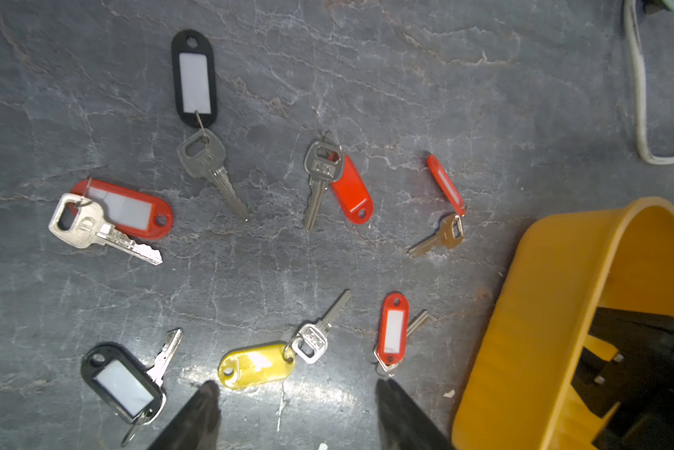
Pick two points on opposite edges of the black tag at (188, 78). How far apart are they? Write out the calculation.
True size ≈ 2.2 cm
Opposite edges: (173, 80), (215, 77)
Apparent size = sqrt((215 - 173)^2 + (80 - 77)^2) = 42 px
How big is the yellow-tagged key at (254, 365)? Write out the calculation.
True size ≈ 4.9 cm
Opposite edges: (218, 374), (295, 356)
Apparent size = sqrt((295 - 218)^2 + (374 - 356)^2) = 79 px
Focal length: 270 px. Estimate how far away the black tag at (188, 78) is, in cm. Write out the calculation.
Depth = focal length * true size / apparent size = 270 * 2.2 / 42 = 14.1 cm
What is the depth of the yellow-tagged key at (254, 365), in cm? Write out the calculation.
Depth = focal length * true size / apparent size = 270 * 4.9 / 79 = 16.7 cm
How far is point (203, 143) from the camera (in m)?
0.151
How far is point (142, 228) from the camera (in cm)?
14.5
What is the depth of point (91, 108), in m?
0.137
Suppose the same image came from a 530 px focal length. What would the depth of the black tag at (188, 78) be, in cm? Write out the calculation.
Depth = focal length * true size / apparent size = 530 * 2.2 / 42 = 27.8 cm
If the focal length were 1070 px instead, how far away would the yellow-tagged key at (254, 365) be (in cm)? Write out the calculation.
Depth = focal length * true size / apparent size = 1070 * 4.9 / 79 = 66.4 cm
